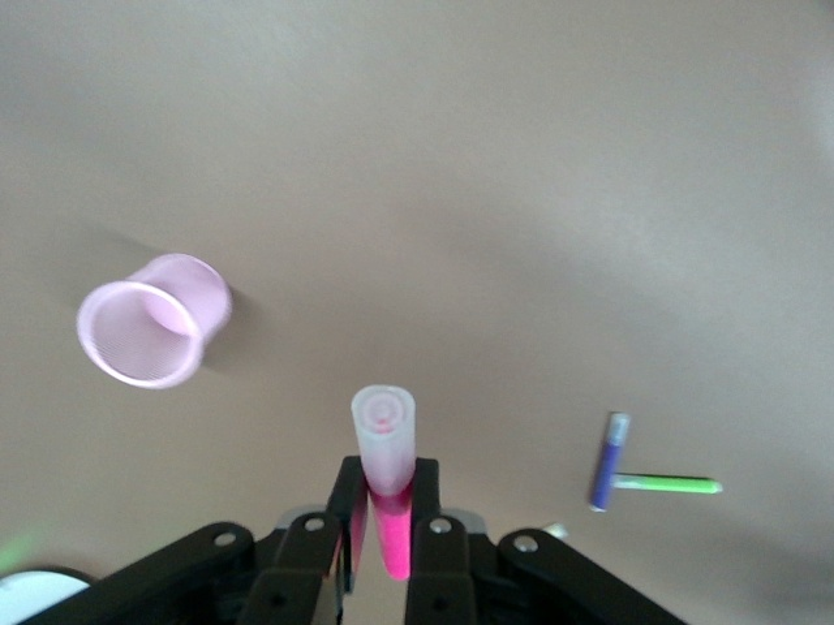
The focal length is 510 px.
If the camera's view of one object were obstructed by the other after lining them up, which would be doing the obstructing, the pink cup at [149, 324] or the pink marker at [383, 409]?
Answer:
the pink marker
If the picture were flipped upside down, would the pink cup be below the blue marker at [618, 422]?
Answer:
yes
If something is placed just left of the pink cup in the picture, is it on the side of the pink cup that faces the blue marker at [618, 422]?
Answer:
no
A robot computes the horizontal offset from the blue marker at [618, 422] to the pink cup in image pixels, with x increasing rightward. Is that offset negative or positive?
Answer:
negative
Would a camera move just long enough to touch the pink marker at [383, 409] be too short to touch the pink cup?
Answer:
yes
